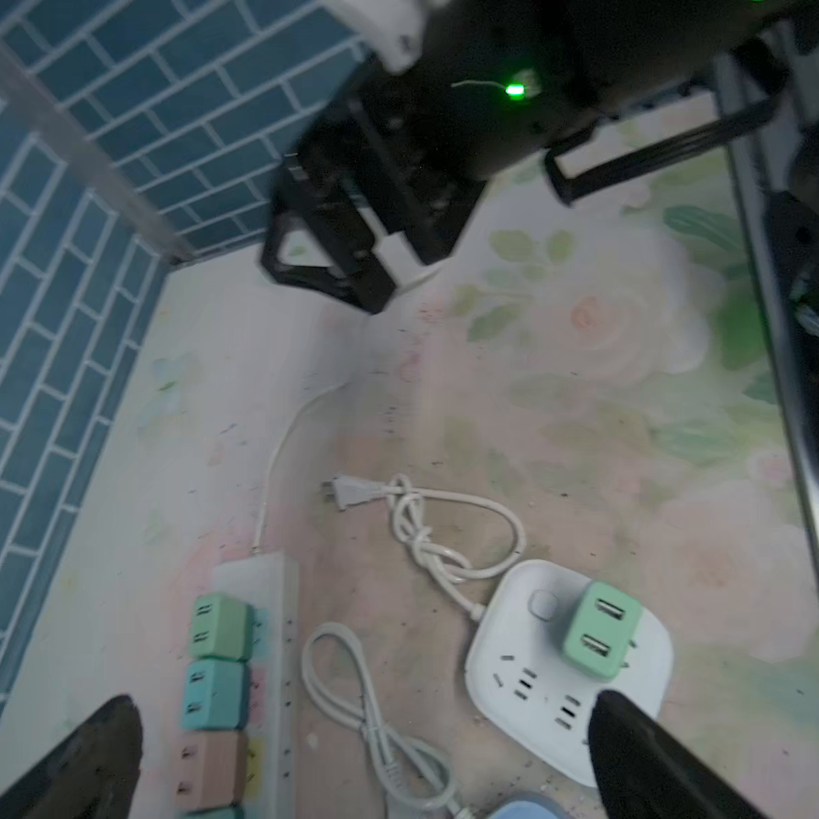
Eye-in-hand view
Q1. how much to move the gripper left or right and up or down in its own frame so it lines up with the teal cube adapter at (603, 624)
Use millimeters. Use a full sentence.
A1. Move the gripper 140 millimeters to the right and 111 millimeters down.

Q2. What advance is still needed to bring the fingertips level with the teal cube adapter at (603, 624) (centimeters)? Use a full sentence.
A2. Only counting the approach direction, the teal cube adapter at (603, 624) is forward of the fingertip plane by 12.6 centimeters.

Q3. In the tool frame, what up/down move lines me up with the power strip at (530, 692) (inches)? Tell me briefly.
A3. Move 6.1 inches down.

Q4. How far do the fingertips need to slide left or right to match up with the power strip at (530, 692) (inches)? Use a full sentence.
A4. Relative to the jaws, the side-to-side position of the power strip at (530, 692) is 4.1 inches to the right.

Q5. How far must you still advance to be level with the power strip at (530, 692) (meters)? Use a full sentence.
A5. The along-axis distance from the fingertips to the power strip at (530, 692) works out to 0.119 meters.

